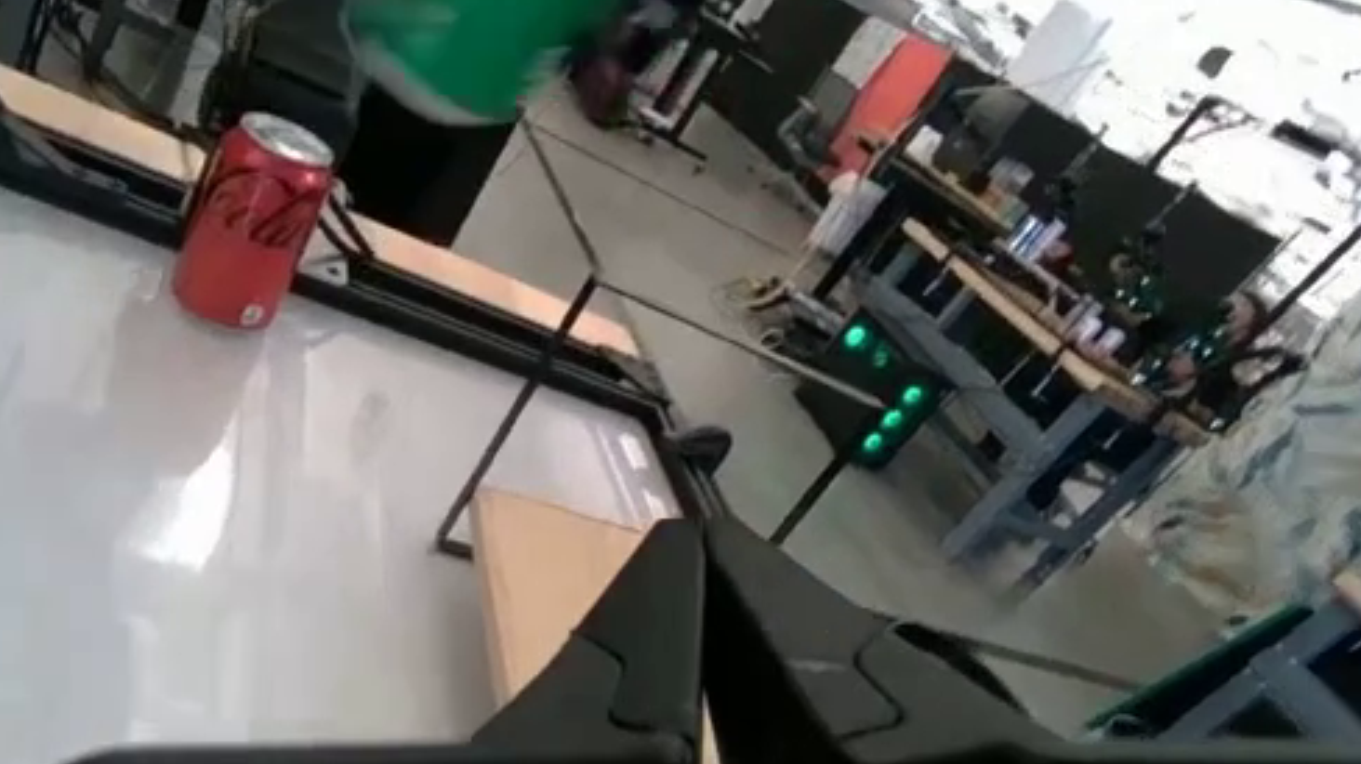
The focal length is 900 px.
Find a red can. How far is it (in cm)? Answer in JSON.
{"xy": [266, 177], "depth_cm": 51.8}
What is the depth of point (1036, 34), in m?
4.861
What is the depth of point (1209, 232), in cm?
342.8
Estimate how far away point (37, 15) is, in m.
1.671
